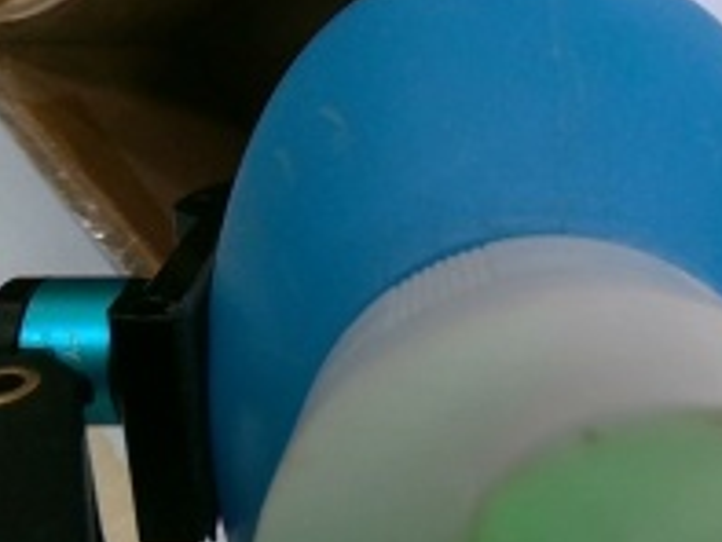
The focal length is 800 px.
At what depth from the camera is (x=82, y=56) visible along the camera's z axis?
0.591ft

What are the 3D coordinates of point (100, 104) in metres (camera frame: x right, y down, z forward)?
(-0.056, -0.036, 0.172)

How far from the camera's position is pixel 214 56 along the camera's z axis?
0.295 m

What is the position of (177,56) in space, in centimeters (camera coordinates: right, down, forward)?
(-6.2, -7.4, 27.1)

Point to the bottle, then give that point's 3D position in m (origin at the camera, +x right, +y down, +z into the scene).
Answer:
(525,148), at (0.015, -0.011, 0.073)

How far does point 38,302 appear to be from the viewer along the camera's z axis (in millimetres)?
89

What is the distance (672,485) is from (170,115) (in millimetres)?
189

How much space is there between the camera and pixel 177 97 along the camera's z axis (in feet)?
0.775

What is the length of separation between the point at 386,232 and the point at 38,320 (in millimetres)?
40

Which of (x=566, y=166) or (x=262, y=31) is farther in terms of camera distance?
(x=262, y=31)

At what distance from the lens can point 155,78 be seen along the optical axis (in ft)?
0.741

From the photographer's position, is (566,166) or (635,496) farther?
(566,166)

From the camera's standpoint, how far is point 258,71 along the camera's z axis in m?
0.297

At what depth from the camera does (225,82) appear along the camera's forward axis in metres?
0.297

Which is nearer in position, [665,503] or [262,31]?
[665,503]

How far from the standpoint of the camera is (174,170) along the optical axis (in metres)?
0.189

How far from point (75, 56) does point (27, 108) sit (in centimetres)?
4.1

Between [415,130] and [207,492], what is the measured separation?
1.75 inches
